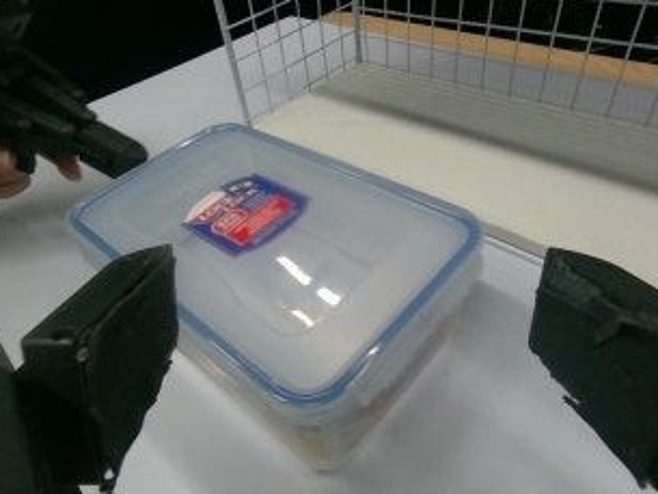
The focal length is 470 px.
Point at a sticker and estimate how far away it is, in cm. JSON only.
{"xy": [249, 210], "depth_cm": 23.8}
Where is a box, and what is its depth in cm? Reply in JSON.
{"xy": [329, 266], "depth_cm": 20.5}
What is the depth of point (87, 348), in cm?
6.2
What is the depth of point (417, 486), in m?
0.19
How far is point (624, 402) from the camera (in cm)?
7.0
